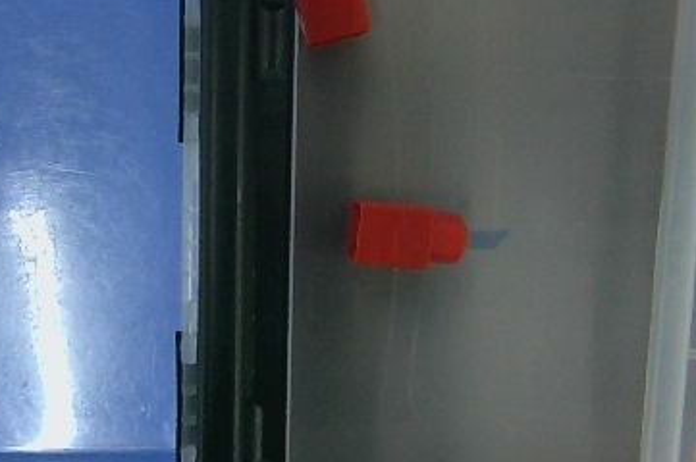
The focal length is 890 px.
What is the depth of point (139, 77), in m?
0.47
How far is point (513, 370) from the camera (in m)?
0.49
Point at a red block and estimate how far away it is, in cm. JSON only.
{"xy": [400, 235], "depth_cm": 44.6}
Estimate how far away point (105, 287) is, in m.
0.48
